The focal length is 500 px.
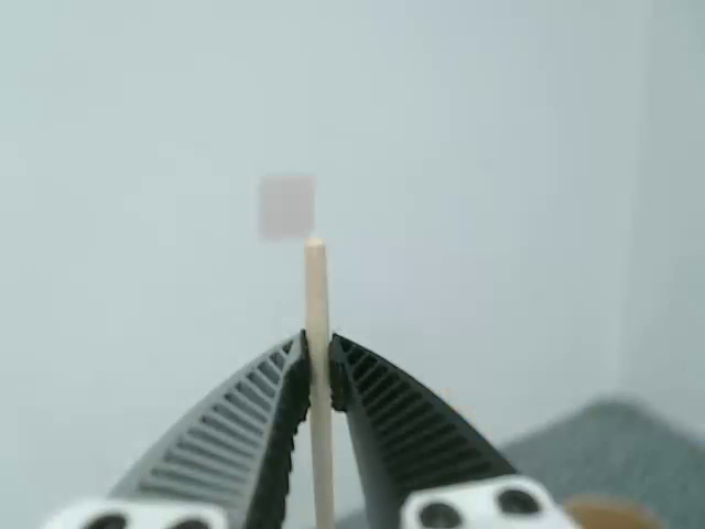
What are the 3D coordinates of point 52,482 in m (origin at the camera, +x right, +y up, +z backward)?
(-0.264, -0.192, -0.440)

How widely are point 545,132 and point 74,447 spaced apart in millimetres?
614

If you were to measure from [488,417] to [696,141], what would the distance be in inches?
17.27

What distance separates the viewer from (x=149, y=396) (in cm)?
46.6

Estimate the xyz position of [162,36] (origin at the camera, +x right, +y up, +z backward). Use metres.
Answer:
(-0.152, 0.184, -0.405)

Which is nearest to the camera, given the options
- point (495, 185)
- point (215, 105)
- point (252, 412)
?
point (252, 412)

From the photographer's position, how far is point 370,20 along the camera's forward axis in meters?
0.48

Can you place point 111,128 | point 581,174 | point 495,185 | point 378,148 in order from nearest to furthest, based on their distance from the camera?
point 111,128 < point 378,148 < point 495,185 < point 581,174

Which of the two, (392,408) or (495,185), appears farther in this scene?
(495,185)

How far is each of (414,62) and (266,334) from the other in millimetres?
318

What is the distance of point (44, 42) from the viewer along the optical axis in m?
0.37

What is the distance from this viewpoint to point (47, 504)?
0.44 m

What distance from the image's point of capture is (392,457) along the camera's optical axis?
8.8 centimetres

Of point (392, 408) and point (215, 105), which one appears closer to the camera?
point (392, 408)

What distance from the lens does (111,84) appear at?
0.40 meters

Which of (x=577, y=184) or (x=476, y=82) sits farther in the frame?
(x=577, y=184)

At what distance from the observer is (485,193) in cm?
59.9

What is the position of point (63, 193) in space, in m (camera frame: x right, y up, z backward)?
(-0.229, 0.057, -0.400)

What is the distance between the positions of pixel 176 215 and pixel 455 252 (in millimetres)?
323

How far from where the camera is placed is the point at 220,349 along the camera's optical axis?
489 mm

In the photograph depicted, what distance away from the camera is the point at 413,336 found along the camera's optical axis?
0.60m

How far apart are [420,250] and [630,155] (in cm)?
36.8

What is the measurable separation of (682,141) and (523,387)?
0.38 meters
